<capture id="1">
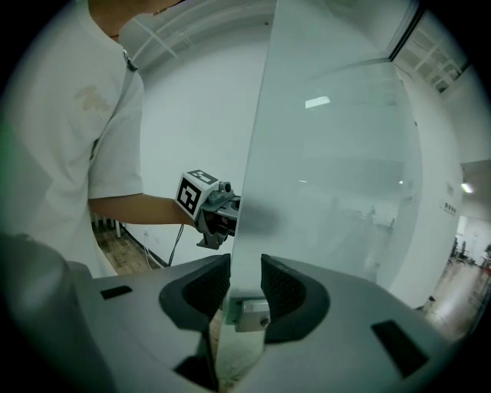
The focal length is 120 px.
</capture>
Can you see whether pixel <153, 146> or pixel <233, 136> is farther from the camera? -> Pixel <153, 146>
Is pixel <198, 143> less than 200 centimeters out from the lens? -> Yep
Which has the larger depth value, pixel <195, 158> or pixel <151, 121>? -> Pixel <151, 121>
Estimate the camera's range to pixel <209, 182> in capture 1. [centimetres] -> 22.6 centimeters
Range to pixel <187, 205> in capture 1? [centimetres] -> 21.6 centimeters
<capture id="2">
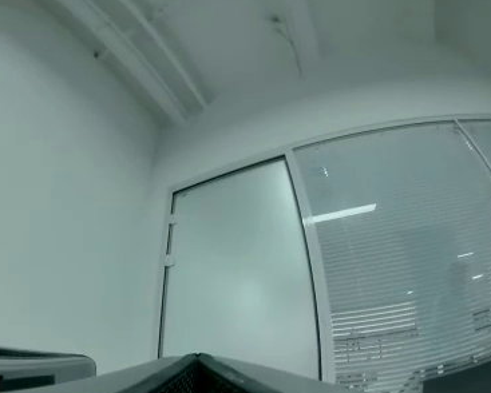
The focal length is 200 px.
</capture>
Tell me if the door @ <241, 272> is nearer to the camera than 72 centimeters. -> Nope
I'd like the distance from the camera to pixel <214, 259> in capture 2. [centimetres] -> 115.0 centimeters
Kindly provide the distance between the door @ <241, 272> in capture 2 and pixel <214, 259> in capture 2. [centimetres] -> 19.1 centimeters
